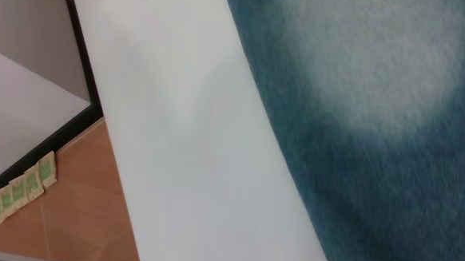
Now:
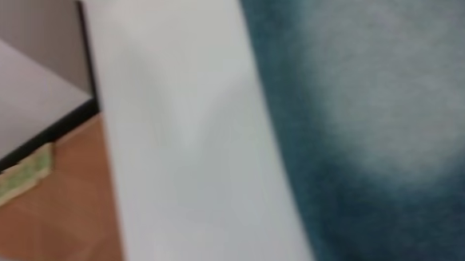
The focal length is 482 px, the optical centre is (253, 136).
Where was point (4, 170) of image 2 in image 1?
[10, 181]
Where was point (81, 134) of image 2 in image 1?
[82, 139]
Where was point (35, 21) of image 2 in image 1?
[27, 31]
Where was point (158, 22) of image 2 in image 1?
[145, 12]
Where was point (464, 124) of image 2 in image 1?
[440, 76]
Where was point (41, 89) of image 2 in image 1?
[40, 98]
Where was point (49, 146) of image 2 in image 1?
[52, 154]
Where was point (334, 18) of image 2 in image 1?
out of view
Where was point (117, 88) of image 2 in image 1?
[111, 79]
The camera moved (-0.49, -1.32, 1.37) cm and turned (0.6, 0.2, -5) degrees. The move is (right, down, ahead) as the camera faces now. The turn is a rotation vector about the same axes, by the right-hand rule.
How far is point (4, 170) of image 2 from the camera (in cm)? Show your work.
Same point in image 1: (10, 181)
Lens distortion: small
Corrected for the turn = (10, 181) rotated by (-0.6, -0.2, 5) degrees = (4, 165)
Parallax in y = 165 − 170 = -5 px, too small to triangulate
Depth ≈ 162.5 cm
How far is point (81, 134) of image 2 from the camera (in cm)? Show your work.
Same point in image 1: (82, 139)
Lens distortion: small
Corrected for the turn = (82, 139) rotated by (-0.6, -0.2, 5) degrees = (80, 129)
Parallax in y = 129 − 134 = -5 px, too small to triangulate
Depth ≈ 151.4 cm
